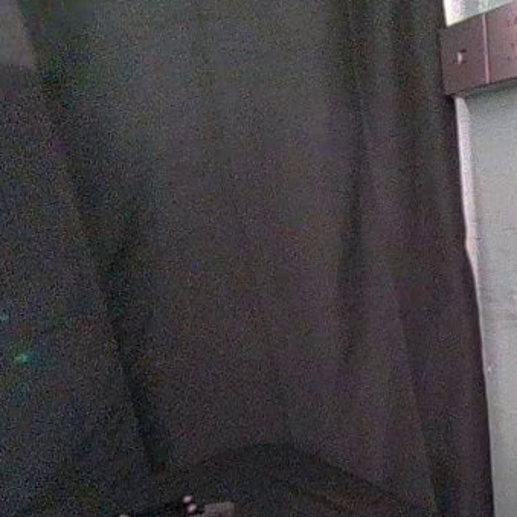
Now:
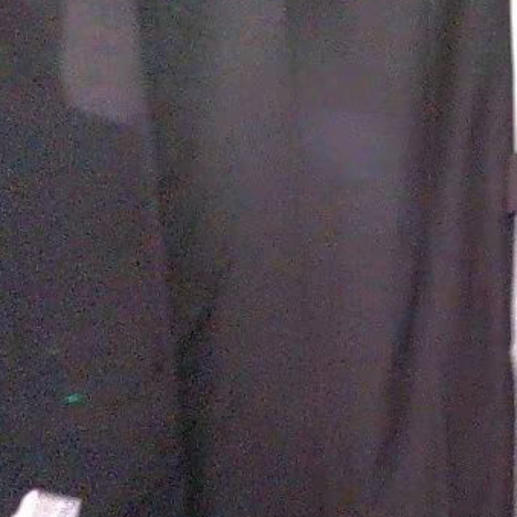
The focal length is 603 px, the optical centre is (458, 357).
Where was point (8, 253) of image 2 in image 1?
out of view
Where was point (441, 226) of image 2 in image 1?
[375, 117]
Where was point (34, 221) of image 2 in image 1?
out of view
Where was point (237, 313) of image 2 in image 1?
[162, 229]
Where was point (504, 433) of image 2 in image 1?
[466, 334]
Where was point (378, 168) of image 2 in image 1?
[297, 56]
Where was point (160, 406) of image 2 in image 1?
[93, 336]
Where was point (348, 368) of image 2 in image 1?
[294, 280]
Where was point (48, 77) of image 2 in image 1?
out of view
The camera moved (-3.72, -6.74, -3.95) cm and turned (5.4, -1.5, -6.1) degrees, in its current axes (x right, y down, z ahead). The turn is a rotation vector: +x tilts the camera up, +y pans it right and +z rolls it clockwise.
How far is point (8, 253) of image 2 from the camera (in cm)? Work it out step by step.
In image 1: out of view, so can't triangulate
Depth by eye ≈ 65.9 cm
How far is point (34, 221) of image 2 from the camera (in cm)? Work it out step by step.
In image 1: out of view, so can't triangulate
Depth by eye ≈ 66.6 cm
